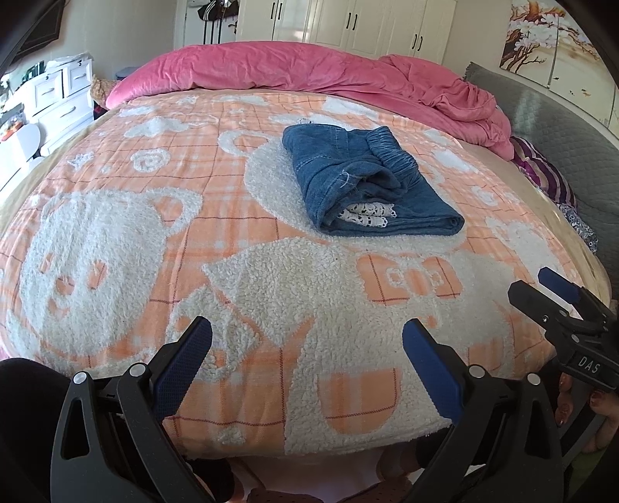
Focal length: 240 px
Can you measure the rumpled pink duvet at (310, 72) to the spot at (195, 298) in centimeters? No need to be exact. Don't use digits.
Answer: Eighty-four centimetres.
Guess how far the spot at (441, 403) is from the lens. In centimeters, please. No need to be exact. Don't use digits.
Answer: Six centimetres.
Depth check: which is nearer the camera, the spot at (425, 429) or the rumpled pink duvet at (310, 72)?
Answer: The spot at (425, 429).
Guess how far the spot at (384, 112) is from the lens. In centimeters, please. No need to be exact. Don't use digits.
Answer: Sixty-seven centimetres.
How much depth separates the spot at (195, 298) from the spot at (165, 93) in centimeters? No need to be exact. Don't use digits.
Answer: Forty-four centimetres.
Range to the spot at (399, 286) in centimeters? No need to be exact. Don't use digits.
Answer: Eighteen centimetres.
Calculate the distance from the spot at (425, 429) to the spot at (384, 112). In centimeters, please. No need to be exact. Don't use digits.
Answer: Eighty-four centimetres.
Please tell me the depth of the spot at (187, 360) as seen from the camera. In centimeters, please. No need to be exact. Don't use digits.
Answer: Eight centimetres.
